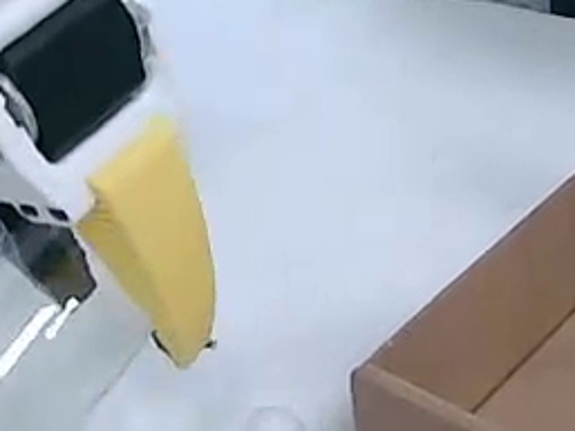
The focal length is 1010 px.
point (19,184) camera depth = 20.8 cm
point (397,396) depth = 22.7 cm
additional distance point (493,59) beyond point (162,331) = 23.5 cm
